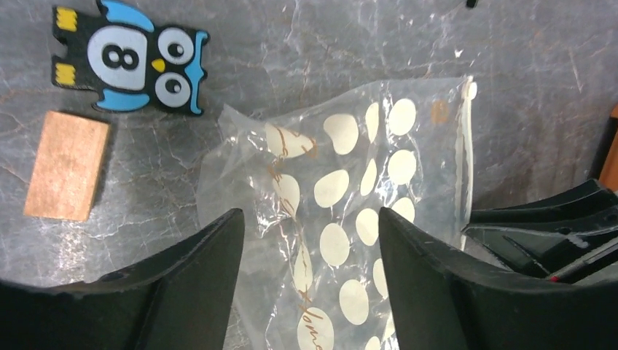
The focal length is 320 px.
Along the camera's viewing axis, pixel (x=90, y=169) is 15.3 centimeters out.
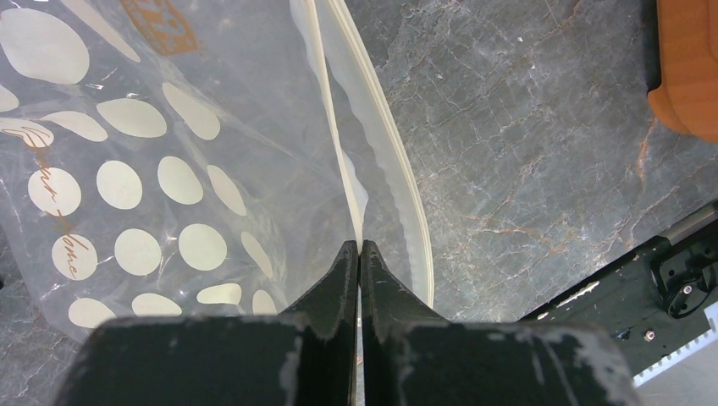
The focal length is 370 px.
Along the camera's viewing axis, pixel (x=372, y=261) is 11.7 centimeters out.
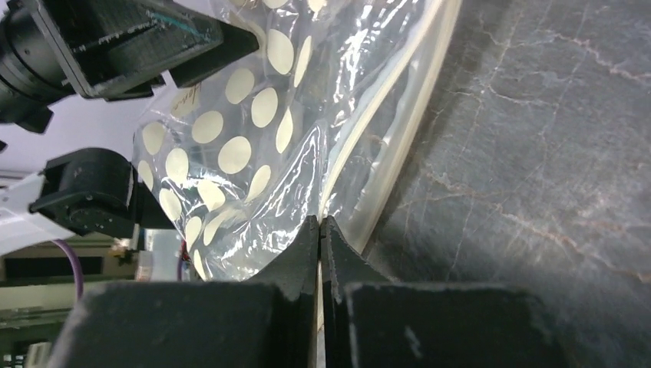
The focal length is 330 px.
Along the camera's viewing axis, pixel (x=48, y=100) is 24.4 centimeters out.
